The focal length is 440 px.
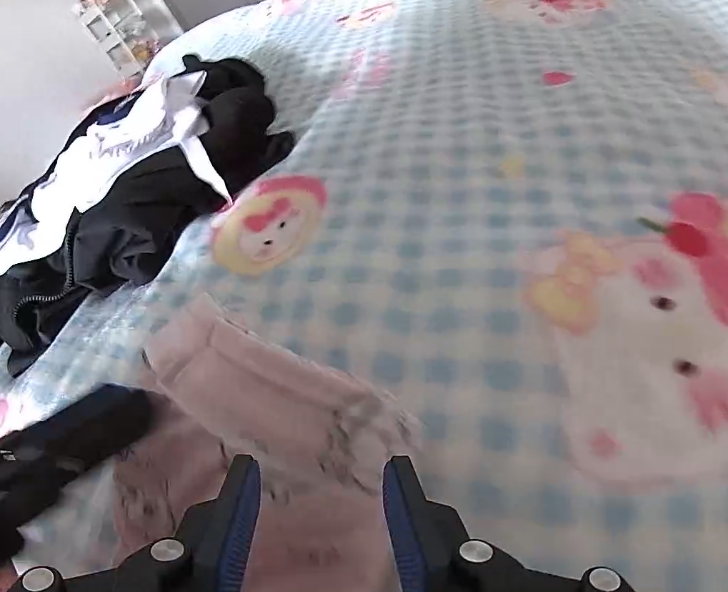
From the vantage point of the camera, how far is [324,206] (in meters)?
0.345

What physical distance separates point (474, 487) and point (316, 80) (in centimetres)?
58.4

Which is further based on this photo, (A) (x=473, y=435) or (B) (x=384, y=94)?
(B) (x=384, y=94)

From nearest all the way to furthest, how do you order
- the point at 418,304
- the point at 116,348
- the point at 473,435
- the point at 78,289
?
the point at 473,435 → the point at 418,304 → the point at 116,348 → the point at 78,289

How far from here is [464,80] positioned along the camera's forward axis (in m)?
0.433

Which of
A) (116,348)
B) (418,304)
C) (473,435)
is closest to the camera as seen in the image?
(473,435)

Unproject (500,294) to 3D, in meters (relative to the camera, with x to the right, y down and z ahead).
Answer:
(0.073, -0.002, 0.230)

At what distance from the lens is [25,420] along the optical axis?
27.3 cm

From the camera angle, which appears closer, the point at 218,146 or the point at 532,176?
the point at 532,176

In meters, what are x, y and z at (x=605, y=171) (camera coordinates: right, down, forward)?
(0.172, -0.093, 0.272)

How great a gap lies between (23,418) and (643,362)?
1.412ft

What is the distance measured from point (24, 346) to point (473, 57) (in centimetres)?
60.7

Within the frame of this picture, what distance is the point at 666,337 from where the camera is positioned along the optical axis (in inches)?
7.02

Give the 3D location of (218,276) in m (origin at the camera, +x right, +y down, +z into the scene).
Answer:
(-0.111, -0.017, 0.329)

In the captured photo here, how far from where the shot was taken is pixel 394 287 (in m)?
0.259

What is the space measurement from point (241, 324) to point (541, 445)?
0.650 feet

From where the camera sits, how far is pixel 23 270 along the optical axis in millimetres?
377

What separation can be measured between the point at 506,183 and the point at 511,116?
104 millimetres

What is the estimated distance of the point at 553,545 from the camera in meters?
0.136

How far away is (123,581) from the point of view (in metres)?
0.057

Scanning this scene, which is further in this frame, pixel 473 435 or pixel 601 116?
pixel 601 116

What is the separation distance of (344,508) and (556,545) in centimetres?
8.6

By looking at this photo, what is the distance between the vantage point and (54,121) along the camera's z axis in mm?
1909
